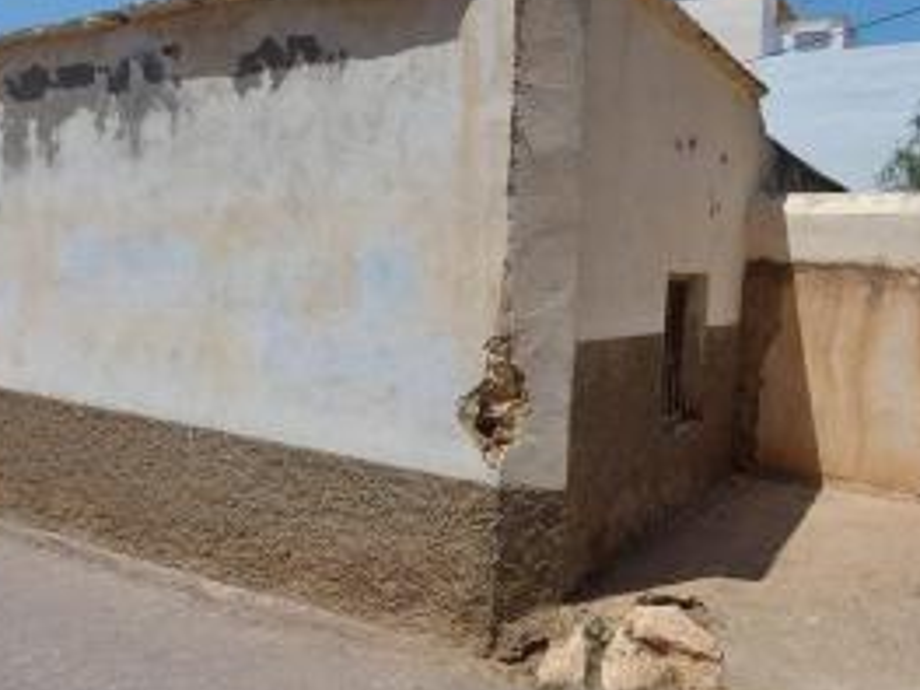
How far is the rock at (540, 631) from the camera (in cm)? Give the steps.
Edges: (490, 656), (578, 613)
Physical size ≈ 44.9 cm
Size in pixels = √((578 − 490)² + (656 − 613)²) = 98 px
Focal length ≈ 990 px
Depth = focal length × physical size ÷ size in pixels = 990 × 44.9 ÷ 98 = 453.6 cm
